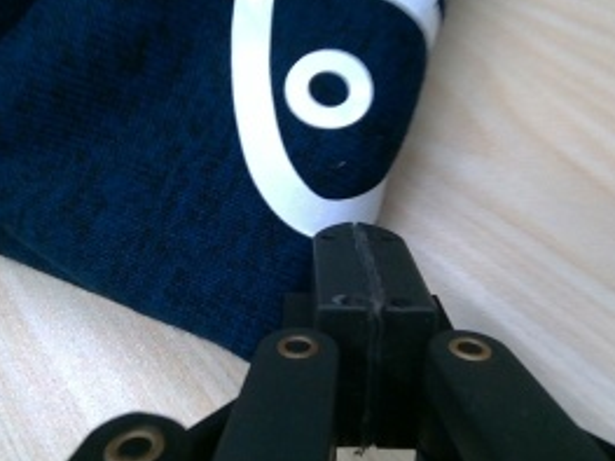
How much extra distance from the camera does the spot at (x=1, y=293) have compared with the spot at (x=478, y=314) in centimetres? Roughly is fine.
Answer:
2 cm
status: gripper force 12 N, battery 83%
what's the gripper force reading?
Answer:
12 N
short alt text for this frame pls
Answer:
Black gripper jaws by navy fabric on pale wood
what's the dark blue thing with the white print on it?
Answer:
It's a piece of fabric, maybe a garment or a cloth.
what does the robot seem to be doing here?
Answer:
Possibly picking up or folding fabric
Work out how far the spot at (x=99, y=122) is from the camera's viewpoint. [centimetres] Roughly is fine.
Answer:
14 cm
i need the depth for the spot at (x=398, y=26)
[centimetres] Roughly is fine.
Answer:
14 cm
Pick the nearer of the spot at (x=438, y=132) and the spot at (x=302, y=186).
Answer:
The spot at (x=302, y=186)
